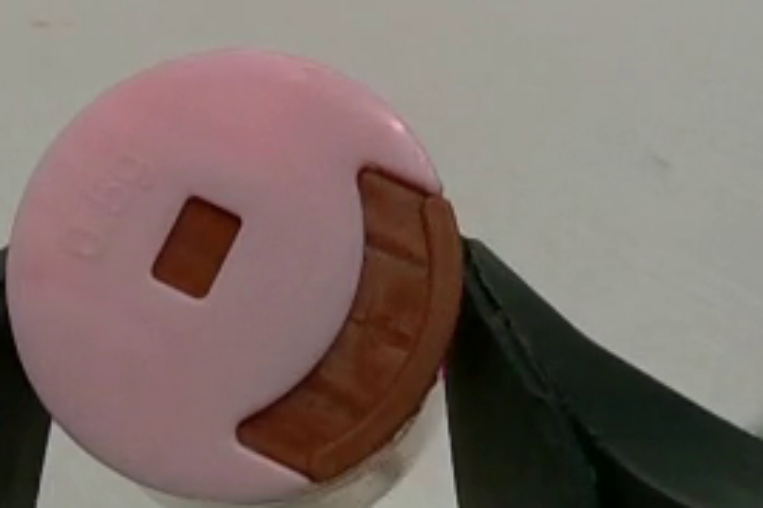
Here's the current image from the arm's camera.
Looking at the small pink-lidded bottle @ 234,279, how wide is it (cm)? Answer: The physical width of the small pink-lidded bottle @ 234,279 comes out to 4.5 centimetres.
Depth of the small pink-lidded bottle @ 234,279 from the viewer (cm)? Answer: From the viewpoint of this photo, the small pink-lidded bottle @ 234,279 is 11.1 centimetres away.
